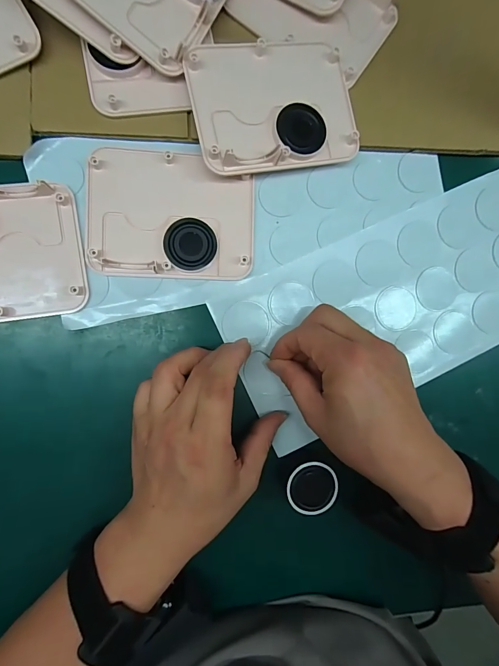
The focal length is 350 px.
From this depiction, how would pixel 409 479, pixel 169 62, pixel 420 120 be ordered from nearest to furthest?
pixel 409 479, pixel 169 62, pixel 420 120

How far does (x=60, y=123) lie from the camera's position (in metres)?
0.26

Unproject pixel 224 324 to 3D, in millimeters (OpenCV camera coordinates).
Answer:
(-20, -7, 280)

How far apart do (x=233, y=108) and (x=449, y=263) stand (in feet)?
0.72

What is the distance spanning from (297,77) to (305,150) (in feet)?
0.20

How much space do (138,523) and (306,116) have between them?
312 mm

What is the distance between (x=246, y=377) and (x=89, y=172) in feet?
0.64

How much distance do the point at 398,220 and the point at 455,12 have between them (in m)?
0.19

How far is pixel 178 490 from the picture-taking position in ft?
0.71

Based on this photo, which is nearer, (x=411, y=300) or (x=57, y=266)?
(x=57, y=266)

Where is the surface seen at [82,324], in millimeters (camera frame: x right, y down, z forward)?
(-126, -7, 264)

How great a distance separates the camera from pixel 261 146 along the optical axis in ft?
0.86

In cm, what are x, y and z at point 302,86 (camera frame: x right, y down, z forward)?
(4.1, -19.3, 27.3)

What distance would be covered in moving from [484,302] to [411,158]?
0.469 ft

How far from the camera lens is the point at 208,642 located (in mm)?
246

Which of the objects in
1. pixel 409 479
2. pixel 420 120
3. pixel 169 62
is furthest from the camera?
pixel 420 120

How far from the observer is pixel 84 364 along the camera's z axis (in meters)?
0.27

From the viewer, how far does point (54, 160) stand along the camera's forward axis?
0.26 m

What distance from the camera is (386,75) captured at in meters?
0.29

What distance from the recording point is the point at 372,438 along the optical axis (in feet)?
0.69

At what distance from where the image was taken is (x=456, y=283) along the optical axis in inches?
12.10

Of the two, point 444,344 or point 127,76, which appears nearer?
point 127,76
